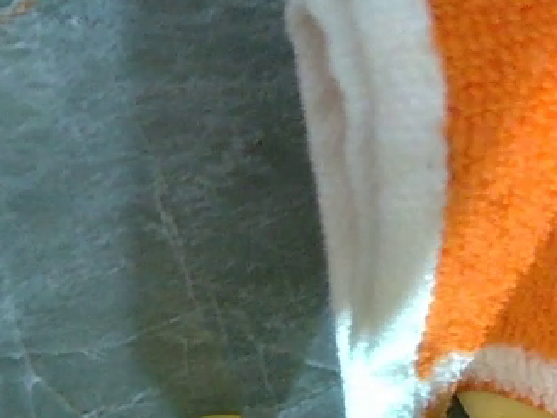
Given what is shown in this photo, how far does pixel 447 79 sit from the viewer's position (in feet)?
0.232

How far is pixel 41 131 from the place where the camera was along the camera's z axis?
8.0 centimetres

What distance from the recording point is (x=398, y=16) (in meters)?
0.070

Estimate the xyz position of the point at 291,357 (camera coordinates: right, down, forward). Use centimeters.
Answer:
(0.2, 2.1, 9.4)

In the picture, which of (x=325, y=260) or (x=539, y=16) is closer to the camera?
(x=539, y=16)

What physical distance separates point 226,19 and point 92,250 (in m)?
0.033

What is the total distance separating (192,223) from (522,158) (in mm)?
41

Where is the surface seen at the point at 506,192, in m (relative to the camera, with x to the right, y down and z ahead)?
(0.027, -0.002, 0.077)

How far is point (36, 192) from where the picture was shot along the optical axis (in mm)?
82

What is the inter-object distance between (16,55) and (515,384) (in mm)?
75

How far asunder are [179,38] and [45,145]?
0.79 inches

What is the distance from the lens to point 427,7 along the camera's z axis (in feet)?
0.228

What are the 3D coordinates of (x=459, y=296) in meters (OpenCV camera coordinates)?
(0.022, 0.011, 0.081)

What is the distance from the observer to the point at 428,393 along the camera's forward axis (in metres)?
0.085

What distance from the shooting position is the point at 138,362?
0.298 feet

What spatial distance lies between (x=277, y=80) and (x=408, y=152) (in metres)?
0.019

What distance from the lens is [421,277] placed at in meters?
0.078

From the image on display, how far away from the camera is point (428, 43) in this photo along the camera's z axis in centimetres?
7.0

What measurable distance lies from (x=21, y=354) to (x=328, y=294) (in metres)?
0.040
